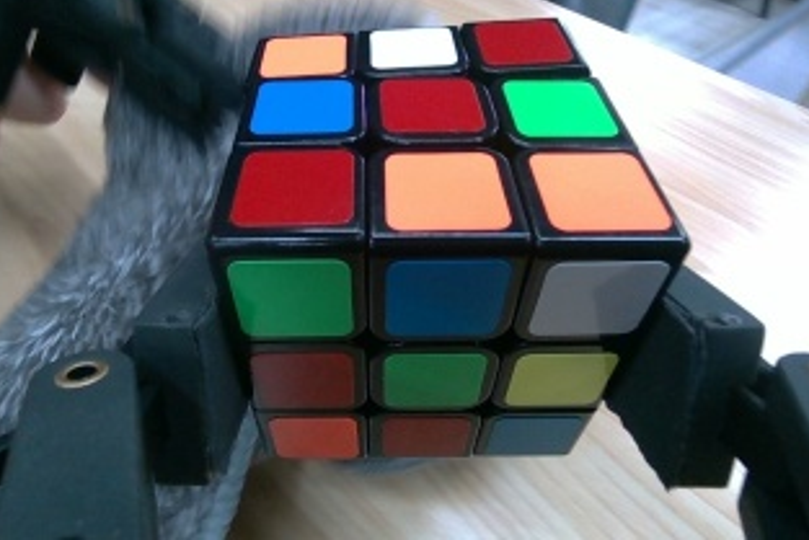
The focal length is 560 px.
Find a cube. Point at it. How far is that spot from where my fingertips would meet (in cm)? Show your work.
Where the fingertips would meet: at (417, 262), depth ≈ 11.2 cm
Cube: at (435, 192), depth ≈ 6.9 cm
Ahead = object depth - fingertip depth = 6.9 - 11.2 = -4.3 cm
Right of the fingertips ≈ -0.1 cm
Down from the fingertips ≈ -1.1 cm
Total distance = √(ahead² + right² + down²) = √((-4.3)² + (-0.1)² + (-1.1)²) = 4.4 cm
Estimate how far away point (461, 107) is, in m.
0.081
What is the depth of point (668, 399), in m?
0.073
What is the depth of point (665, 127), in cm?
36.8
